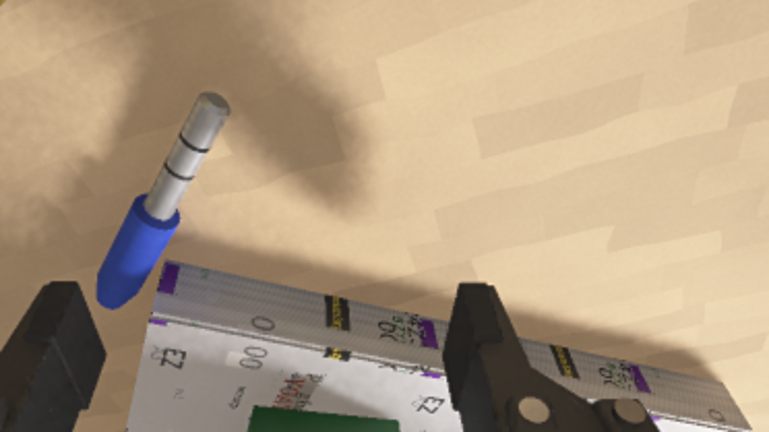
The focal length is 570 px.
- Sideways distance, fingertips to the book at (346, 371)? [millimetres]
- Right 17 millimetres.
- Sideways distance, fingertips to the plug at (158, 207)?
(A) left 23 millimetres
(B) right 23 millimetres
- A
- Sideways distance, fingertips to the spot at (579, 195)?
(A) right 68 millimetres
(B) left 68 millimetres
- A
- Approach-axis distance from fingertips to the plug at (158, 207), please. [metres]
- 0.012 metres.
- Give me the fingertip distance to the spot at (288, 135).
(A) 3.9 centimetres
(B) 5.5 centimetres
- A
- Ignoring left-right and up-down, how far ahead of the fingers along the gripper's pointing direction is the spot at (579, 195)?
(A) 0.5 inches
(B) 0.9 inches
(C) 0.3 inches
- B
